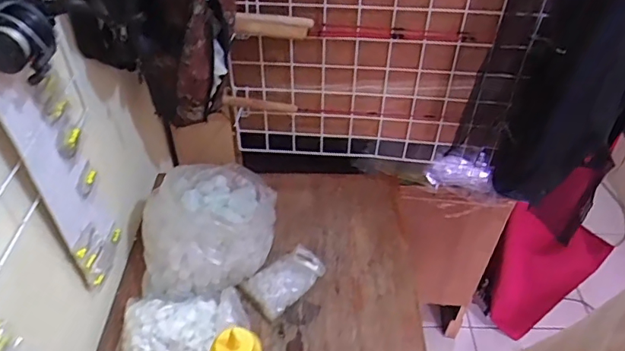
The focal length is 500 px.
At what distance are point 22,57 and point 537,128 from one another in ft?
2.59

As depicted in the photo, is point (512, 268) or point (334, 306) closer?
point (334, 306)

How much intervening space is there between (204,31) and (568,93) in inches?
23.37

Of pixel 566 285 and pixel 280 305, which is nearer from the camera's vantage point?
pixel 280 305

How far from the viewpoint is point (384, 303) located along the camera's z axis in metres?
0.80

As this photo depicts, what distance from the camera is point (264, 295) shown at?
77.6 centimetres

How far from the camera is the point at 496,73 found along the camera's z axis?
2.868 feet

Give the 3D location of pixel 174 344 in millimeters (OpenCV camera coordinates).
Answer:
(-194, 237, 689)

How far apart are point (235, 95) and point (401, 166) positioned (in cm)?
38.6

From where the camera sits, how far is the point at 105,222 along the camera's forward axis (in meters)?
0.70

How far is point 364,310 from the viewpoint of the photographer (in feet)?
2.58

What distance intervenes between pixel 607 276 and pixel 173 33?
1537 millimetres

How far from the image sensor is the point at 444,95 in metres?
0.93

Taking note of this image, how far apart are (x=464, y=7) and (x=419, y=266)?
0.70 meters

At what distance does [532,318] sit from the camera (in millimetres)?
1623

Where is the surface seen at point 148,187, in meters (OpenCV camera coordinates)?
(-0.323, 0.023, 0.971)

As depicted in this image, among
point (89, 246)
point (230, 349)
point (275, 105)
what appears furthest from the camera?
point (275, 105)

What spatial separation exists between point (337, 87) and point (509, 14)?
0.31m

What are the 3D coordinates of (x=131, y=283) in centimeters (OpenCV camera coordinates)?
(-30.1, 17.8, 81.5)

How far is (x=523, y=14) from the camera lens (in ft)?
2.57

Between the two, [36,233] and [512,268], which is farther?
[512,268]

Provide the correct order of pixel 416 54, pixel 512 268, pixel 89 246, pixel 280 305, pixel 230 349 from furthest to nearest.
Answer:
1. pixel 512 268
2. pixel 416 54
3. pixel 280 305
4. pixel 89 246
5. pixel 230 349

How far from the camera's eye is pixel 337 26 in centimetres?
83.6
